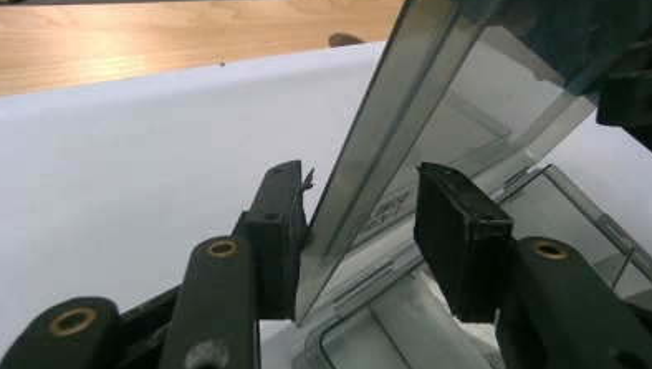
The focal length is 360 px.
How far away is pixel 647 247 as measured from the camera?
0.921 feet

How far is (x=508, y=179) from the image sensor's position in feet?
0.67

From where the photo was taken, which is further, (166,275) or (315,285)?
(166,275)

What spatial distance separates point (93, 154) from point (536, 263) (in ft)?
0.60

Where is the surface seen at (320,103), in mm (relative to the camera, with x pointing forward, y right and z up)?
(246, -4, 56)

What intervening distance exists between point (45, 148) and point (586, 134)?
0.44m

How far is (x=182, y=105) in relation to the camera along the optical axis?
204 mm

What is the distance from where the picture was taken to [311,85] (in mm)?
254

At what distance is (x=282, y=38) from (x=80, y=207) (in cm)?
22.2

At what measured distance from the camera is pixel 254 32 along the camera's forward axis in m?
0.30

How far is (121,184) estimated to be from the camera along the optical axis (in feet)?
0.54

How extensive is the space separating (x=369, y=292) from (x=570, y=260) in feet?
0.25

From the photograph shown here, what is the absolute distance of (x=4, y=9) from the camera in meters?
0.22

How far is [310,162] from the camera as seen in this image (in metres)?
0.21

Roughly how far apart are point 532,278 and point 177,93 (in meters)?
0.20

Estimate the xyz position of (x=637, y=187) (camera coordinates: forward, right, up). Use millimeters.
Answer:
(330, 287, -3)

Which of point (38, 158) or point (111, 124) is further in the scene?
point (111, 124)

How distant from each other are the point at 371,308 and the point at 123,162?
137 mm

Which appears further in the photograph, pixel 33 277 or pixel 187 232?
pixel 187 232

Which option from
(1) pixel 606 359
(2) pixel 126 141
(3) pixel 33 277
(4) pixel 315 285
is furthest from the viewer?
(2) pixel 126 141

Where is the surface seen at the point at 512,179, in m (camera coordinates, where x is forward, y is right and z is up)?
(0.205, 0.107, 0.003)

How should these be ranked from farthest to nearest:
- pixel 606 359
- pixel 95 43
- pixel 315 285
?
pixel 95 43 → pixel 315 285 → pixel 606 359

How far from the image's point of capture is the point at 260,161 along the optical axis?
0.20 meters
